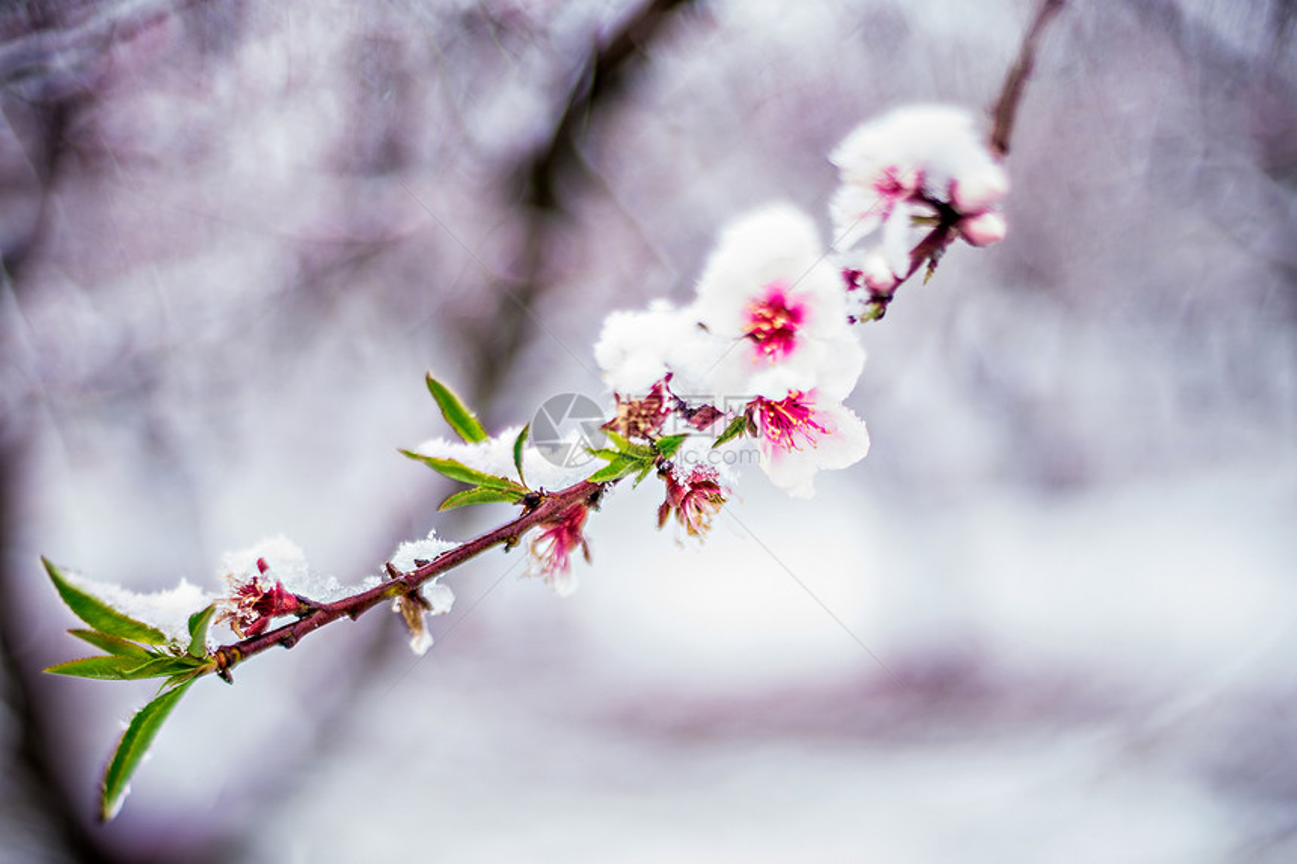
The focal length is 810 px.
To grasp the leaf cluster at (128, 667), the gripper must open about 3.4 centimeters.
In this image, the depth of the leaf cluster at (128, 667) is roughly 14.0 centimeters.
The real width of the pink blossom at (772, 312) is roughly 3.2 centimeters.
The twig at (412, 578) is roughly 0.3 centimeters across.
